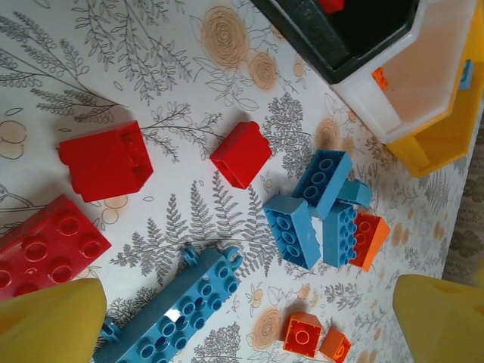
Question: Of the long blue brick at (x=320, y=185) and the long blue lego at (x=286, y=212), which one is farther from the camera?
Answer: The long blue brick.

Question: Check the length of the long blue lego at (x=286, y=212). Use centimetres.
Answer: 6.8 centimetres.

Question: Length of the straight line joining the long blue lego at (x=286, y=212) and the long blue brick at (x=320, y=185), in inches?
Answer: 2.2 inches.

